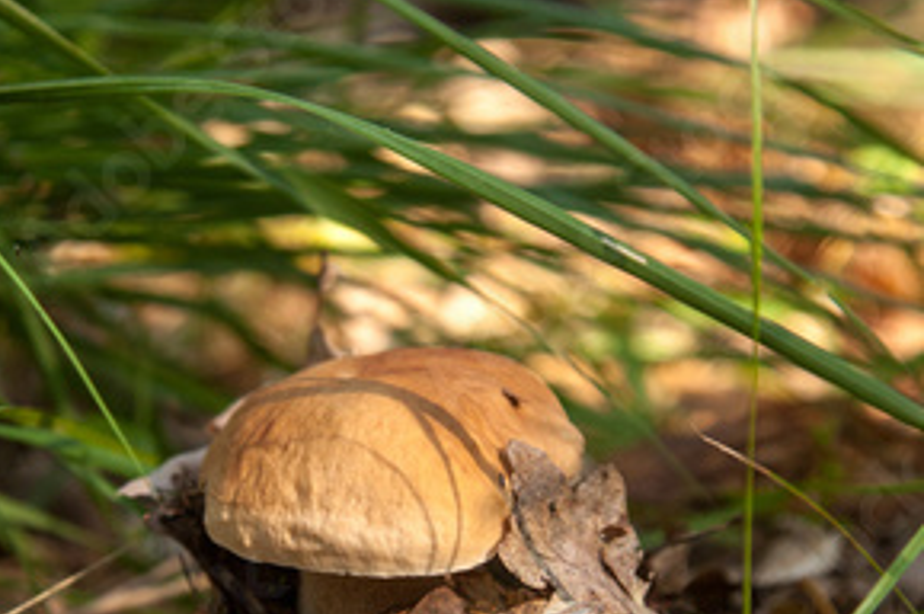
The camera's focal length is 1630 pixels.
* **viewer distance to the spot at pixel (318, 551):** 32 centimetres.
* **the brown fallen leaf at (609, 580) observed depth:** 34 centimetres.
* **extra camera distance the spot at pixel (813, 561) compared to the spot at pixel (596, 567):** 11 centimetres.
* **sensor-to-mushroom at (378, 474) distance:** 31 centimetres.
* **range to the spot at pixel (231, 494):** 33 centimetres.
* **3D dist the brown fallen leaf at (609, 580) to the mushroom at (378, 474):** 6 centimetres.
* **distance the spot at pixel (596, 567) to the spot at pixel (231, 494):** 8 centimetres.
